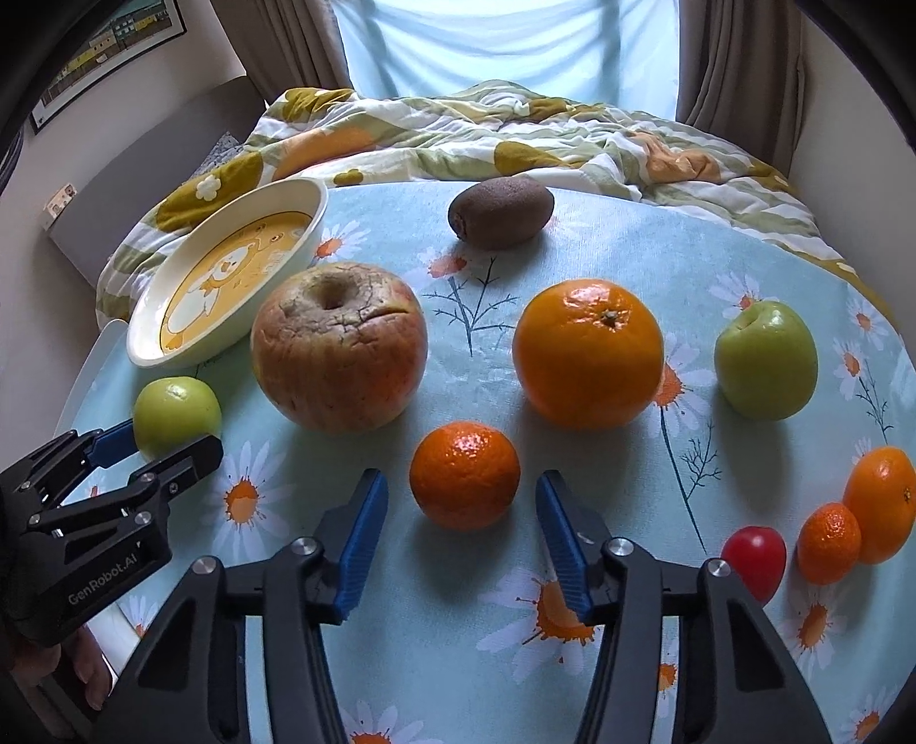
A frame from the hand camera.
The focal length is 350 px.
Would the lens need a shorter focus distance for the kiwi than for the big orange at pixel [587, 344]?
no
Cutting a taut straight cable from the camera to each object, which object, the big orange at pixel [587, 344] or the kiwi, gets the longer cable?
the kiwi
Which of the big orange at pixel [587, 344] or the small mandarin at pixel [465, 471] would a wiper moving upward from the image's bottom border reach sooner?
the small mandarin
